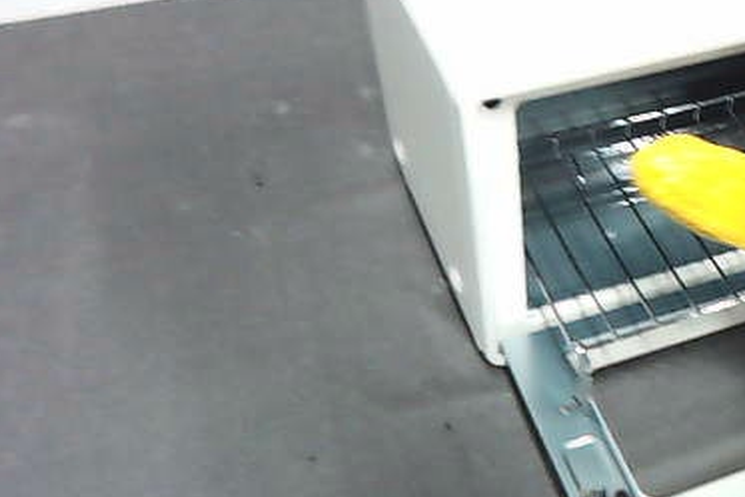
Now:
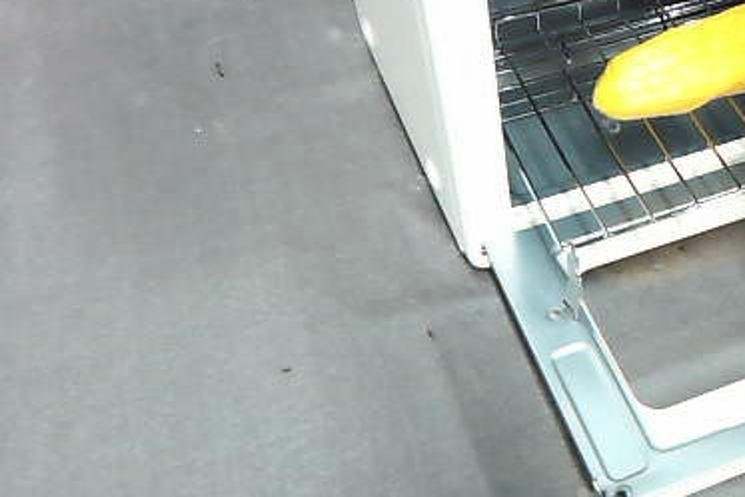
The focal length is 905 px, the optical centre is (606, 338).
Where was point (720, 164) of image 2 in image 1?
[718, 274]
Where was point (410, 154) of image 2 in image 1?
[433, 260]
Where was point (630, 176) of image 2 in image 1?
[636, 283]
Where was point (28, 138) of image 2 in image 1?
[78, 240]
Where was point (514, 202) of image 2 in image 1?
[529, 305]
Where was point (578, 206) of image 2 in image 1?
[588, 310]
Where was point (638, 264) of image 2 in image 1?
[643, 364]
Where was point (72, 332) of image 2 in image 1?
[113, 420]
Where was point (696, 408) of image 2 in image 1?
out of view
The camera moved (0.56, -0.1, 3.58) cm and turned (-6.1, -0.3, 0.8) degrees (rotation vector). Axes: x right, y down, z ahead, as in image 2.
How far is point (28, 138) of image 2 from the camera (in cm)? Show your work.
Same point in image 1: (78, 240)
Lens distortion: small
With the camera's turn undone = (78, 240) rotated by (6.1, 0.3, -0.8) degrees = (73, 149)
Parallax in x = 73 − 28 = 45 px
Pixels from centre = 73 − 606 = -533 px
Depth = (focal length × move right − pixels from centre × move ahead) / parallax = (905 × 0.56 − (-533) × 3.58) / 45 = (506.8 − (-1908.14)) / 45 = 2414.94 / 45 = 53.7 cm
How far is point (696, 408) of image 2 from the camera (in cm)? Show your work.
Same point in image 1: out of view, so can't triangulate
Estimated depth ≈ 39.2 cm
